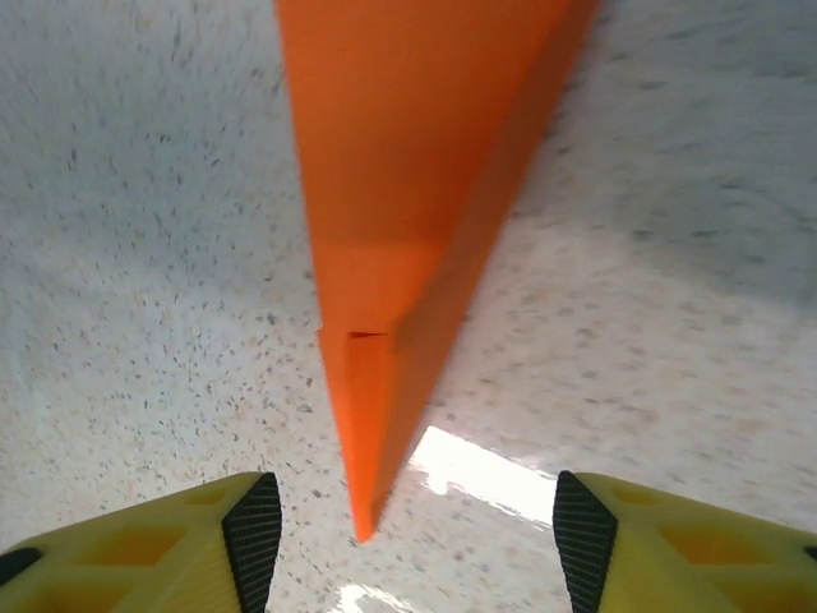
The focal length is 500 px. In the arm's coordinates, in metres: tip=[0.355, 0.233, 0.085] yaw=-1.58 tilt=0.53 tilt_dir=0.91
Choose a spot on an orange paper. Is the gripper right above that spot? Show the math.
Orange paper: at (424, 98)
Spot straight below the gripper: (516, 386)
Error right in the picture ≈ -0.030 m
Error up in the picture ≈ 0.092 m
Picture right, in the arm's axes = (cos(yaw), sin(yaw)) = (cos(-1.58), sin(-1.58)) = (-0.009, -1.000)
Picture up, in the arm's axes = (-sin(yaw), cos(yaw)) = (1.000, -0.009)
Move = error right × picture right + error up × picture up = -0.030 × (-0.009, -1.000) + 0.092 × (1.000, -0.009) = (0.092, 0.029) m
Goal = tip + move = (0.355, 0.233) + (0.092, 0.029) = (0.447, 0.262) m
Distance to move = √(0.092² + 0.029²) = 0.096 m
Lined up (within 0.02 m)? 0.096 ≥ 0.02, so no
